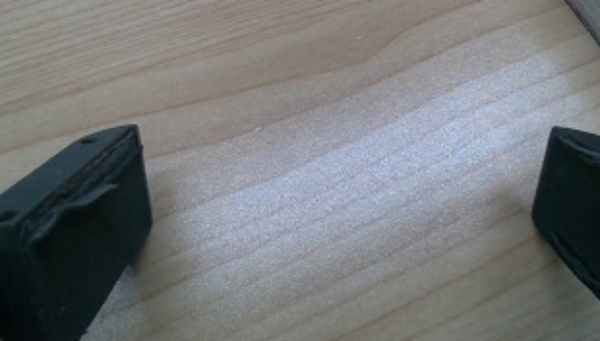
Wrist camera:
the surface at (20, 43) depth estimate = 119 mm
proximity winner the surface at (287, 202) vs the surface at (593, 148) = the surface at (593, 148)
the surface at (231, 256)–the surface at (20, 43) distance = 87 mm
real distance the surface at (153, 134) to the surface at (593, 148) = 97 mm
